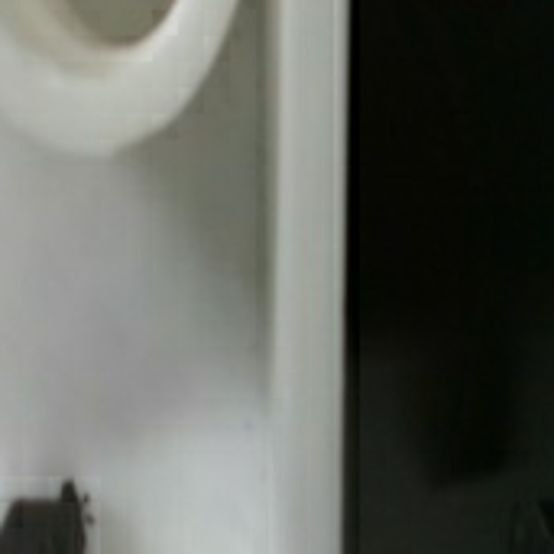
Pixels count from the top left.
I want to know how far the point at (267,345) is from the point at (1,150). In millimetres, please.

43

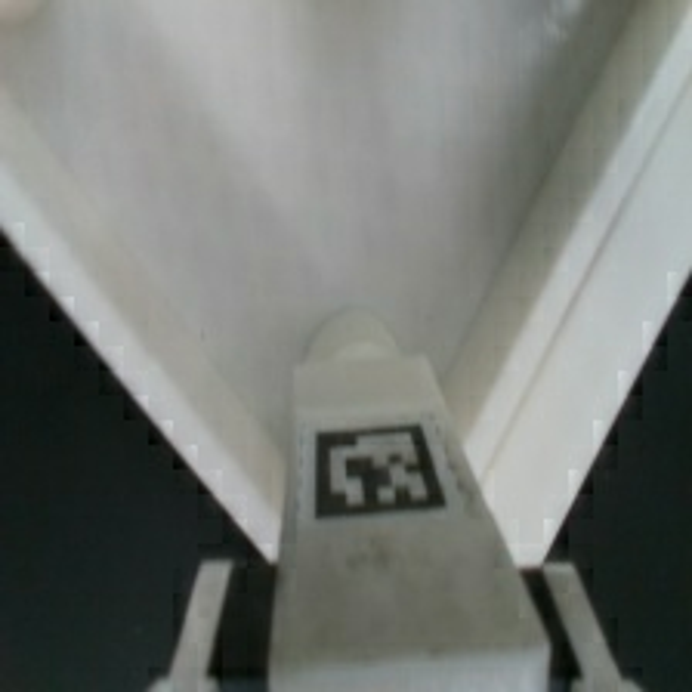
I want to know how far the point at (662,647) is from the point at (35,378). In millimetres, please.

206

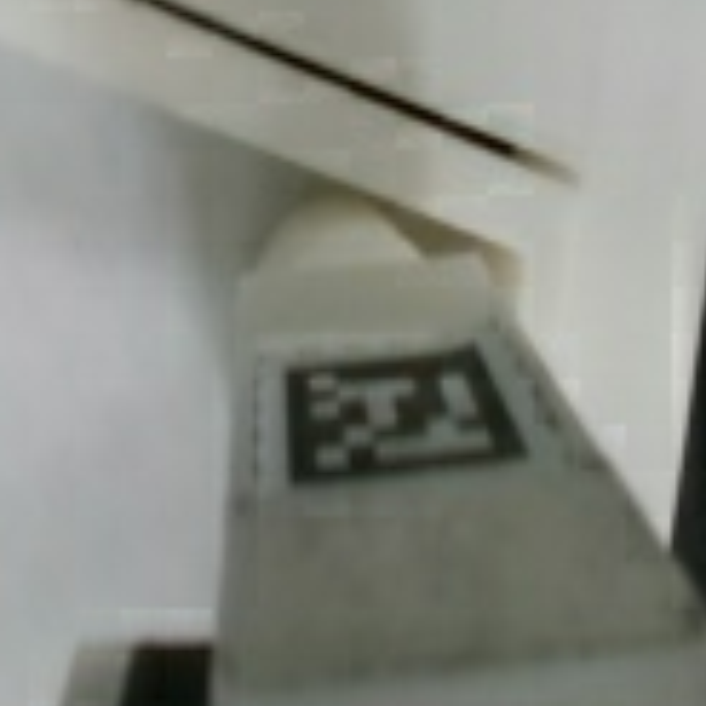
I want to know how far the point at (571,77) is from the point at (186,576). In millimetres, please.

75

